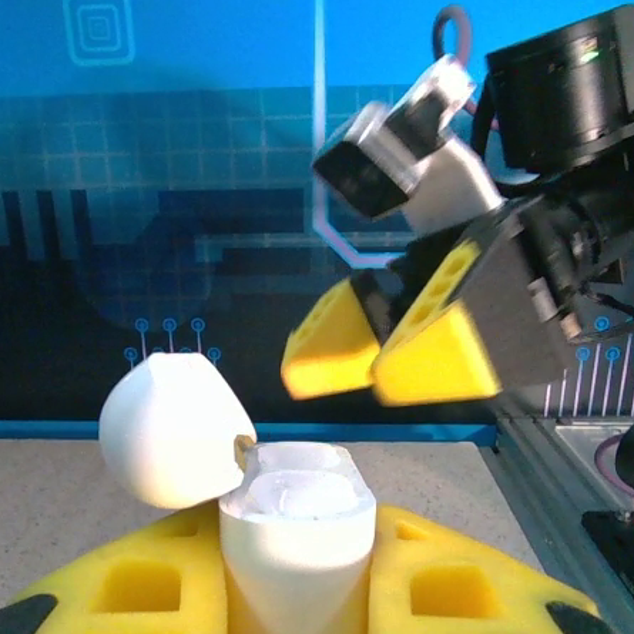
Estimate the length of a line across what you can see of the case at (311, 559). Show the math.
Physical span: about 1.8 cm
Edge pixels: (224, 559), (369, 559)
Apparent span = 369 - 224 = 145 px
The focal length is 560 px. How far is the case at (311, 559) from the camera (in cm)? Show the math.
Depth = focal length * physical span / apparent span = 560 * 1.8 / 145 = 7.0 cm
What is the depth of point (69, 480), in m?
0.60
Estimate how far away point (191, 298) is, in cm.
69.7
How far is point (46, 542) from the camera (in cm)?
49.8
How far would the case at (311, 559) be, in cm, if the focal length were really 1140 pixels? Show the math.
Depth = focal length * physical span / apparent span = 1140 * 1.8 / 145 = 14.2 cm
